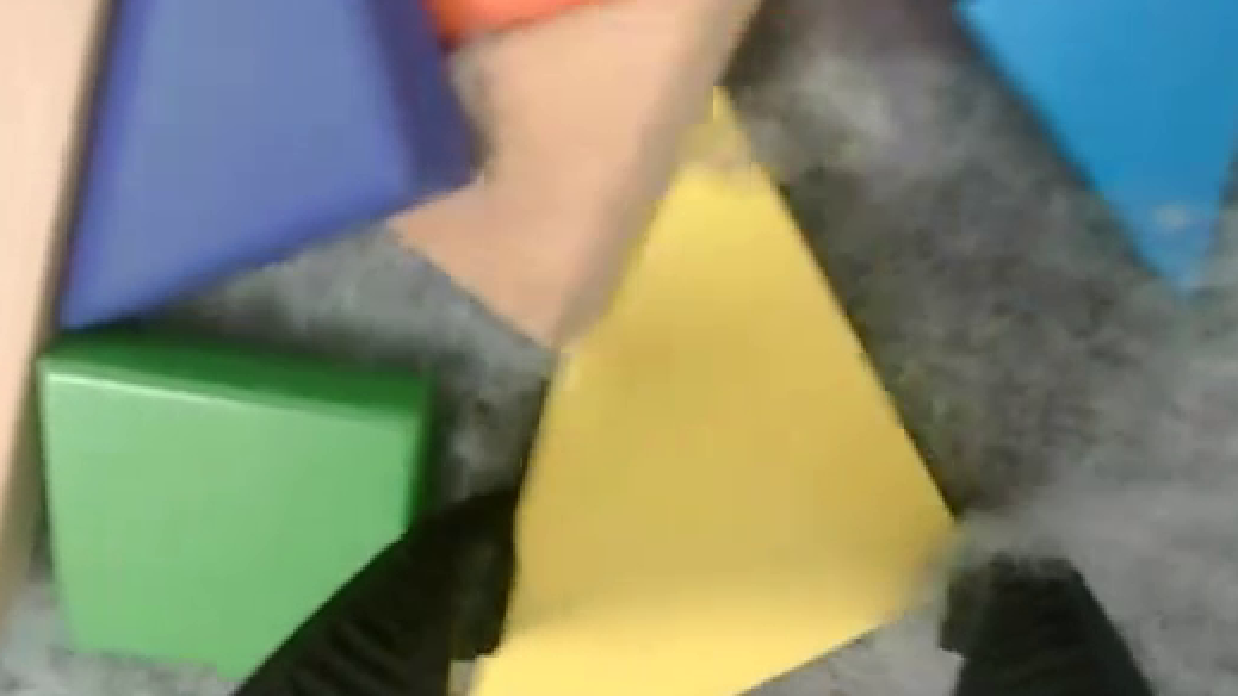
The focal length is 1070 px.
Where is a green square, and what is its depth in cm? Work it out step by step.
Position in the image: (225, 499)
Endpoints: (43, 477), (395, 538)
Apparent span = sqrt((395 - 43)^2 + (538 - 477)^2) = 357 px
Real span: about 3.5 cm
Distance = focal length * real span / apparent span = 1070 * 3.5 / 357 = 10.5 cm
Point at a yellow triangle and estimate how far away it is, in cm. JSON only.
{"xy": [712, 473], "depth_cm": 10.8}
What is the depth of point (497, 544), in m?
0.11
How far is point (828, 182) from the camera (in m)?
0.10
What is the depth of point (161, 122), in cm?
9.0
